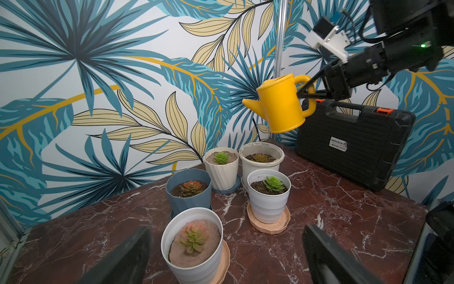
The picture puts the green succulent at pixel (273, 184) at a depth of 49 centimeters.
In the left-right direction, the yellow watering can is displaced from the claw by 12 centimeters right.
Measured against the claw, the green succulent at pixel (273, 184) lies right.
